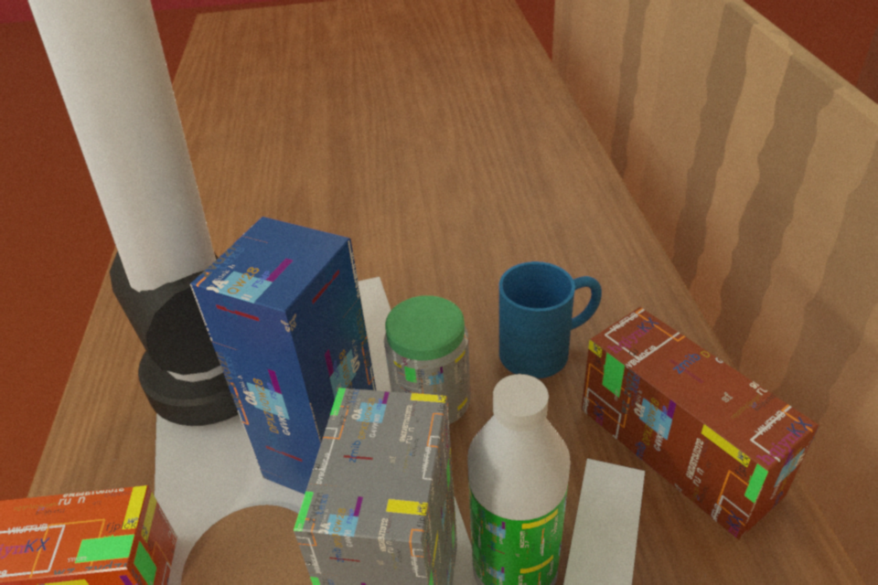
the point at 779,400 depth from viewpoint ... 50.8 cm
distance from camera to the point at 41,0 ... 42.1 cm
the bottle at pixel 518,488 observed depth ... 40.5 cm
